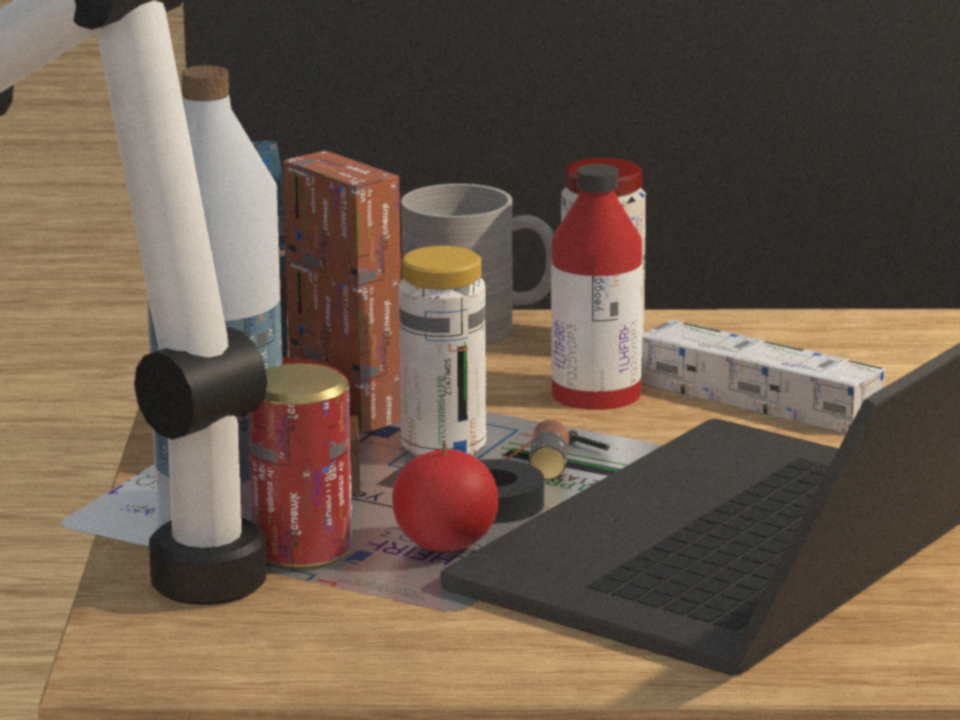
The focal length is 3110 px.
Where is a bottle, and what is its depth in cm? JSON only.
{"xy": [596, 298], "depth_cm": 227.1}
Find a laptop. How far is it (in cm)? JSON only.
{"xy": [729, 526], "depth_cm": 206.4}
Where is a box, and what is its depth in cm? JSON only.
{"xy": [757, 374], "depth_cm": 228.4}
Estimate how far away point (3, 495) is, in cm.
373.7
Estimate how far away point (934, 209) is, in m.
2.747
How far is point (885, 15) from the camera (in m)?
2.687
